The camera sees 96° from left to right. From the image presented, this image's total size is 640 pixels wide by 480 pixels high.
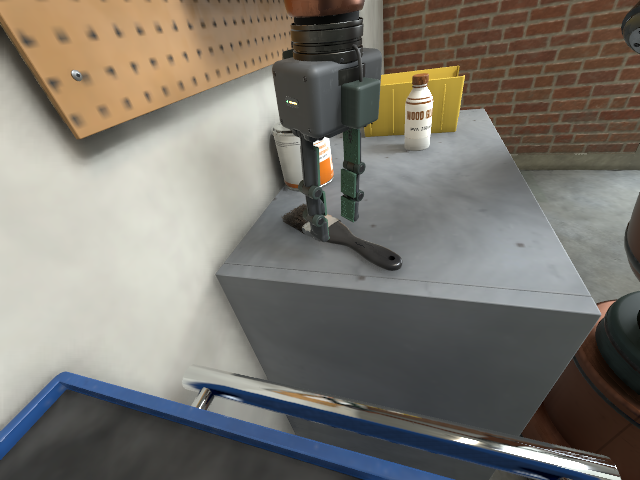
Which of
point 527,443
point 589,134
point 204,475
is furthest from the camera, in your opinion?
point 589,134

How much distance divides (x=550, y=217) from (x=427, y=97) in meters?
1.714

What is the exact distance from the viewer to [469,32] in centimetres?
192.1

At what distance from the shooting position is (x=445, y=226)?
426 mm

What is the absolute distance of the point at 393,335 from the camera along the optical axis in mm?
390

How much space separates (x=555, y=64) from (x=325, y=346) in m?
2.469

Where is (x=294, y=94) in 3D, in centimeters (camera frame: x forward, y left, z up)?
(25.4, 2.3, 12.8)

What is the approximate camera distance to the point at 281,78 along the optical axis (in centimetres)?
25.6

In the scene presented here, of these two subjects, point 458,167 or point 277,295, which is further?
point 458,167

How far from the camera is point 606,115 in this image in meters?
1.952

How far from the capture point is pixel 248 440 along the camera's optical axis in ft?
0.594

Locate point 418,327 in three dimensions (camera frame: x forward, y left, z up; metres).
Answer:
(0.366, -0.125, -0.111)

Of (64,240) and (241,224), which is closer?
(64,240)

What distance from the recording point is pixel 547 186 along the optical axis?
6.800ft

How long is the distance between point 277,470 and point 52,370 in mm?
206

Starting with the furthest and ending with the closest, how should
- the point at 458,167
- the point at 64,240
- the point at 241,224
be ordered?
the point at 458,167 → the point at 241,224 → the point at 64,240

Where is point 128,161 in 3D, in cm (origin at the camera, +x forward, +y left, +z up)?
(28.7, 19.1, 7.8)

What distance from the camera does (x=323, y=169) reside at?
0.568 metres

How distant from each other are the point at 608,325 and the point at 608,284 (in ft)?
3.246

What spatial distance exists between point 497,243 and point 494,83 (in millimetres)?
2239

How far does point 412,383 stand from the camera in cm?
45.2

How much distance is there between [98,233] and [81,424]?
6.02 inches

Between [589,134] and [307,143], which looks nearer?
[307,143]
